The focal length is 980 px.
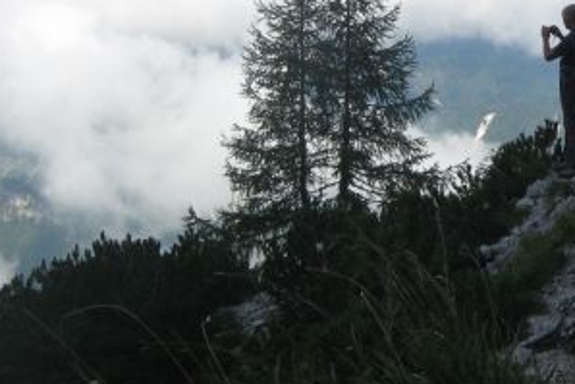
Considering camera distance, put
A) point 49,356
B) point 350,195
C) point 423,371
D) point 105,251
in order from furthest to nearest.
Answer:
1. point 350,195
2. point 105,251
3. point 49,356
4. point 423,371

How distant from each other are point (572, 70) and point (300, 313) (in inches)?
178

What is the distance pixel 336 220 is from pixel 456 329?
11.7m

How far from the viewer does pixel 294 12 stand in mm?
27849

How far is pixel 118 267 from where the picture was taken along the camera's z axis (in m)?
16.0

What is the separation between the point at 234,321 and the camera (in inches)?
573

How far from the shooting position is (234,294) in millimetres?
15950

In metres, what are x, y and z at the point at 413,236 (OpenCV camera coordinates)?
(1.54, 0.54, 11.85)

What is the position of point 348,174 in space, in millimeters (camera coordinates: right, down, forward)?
(1680, -480, 26898)

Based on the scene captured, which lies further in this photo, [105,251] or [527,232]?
[105,251]

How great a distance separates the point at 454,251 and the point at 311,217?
418cm

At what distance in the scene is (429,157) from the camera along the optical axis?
28.2 m

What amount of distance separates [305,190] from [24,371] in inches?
537

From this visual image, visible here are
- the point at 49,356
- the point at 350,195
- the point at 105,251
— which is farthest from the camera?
the point at 350,195

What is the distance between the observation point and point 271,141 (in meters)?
28.0

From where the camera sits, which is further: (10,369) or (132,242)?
(132,242)

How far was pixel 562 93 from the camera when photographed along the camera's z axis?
1195 cm

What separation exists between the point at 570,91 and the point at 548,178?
2.35 meters

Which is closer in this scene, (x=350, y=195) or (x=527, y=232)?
(x=527, y=232)

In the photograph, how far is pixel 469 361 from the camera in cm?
346

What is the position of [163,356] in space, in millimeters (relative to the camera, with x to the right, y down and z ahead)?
(-1646, 2191, 13583)

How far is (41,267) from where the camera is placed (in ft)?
56.6

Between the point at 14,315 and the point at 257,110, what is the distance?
12.9 metres
